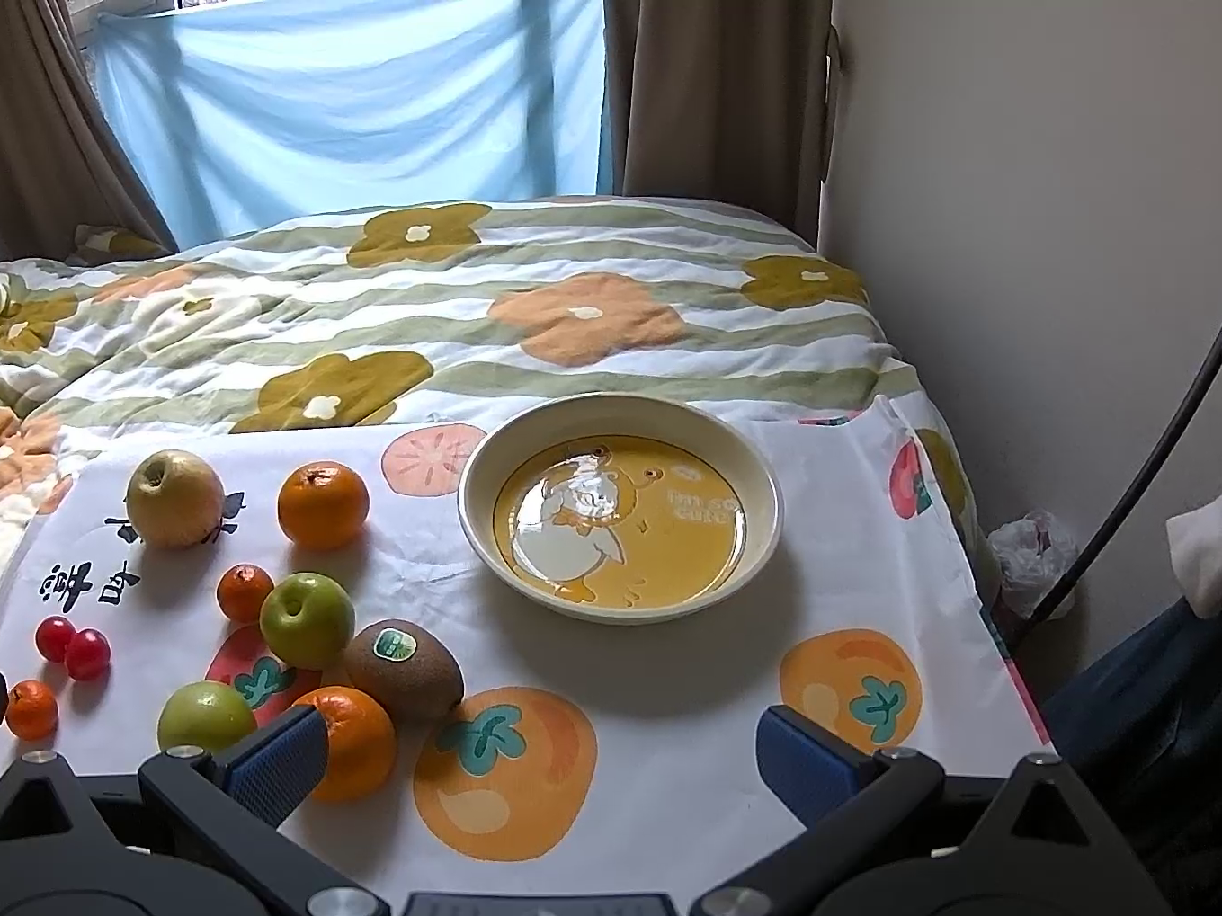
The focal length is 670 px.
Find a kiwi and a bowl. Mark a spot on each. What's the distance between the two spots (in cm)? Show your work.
Kiwi: at (395, 663), depth ≈ 32.4 cm
Bowl: at (619, 509), depth ≈ 43.1 cm
Offset across the image ≈ 14.9 cm
Depth offset = 43.1 - 32.4 = 10.7 cm
Total distance = sqrt(offset across the image^2 + depth offset^2) = sqrt(14.9^2 + 10.7^2) = 18.3 cm
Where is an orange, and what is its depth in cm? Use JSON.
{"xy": [360, 728], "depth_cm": 29.7}
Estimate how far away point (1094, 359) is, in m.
0.61
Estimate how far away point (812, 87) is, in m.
1.11
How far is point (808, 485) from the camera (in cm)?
44.7
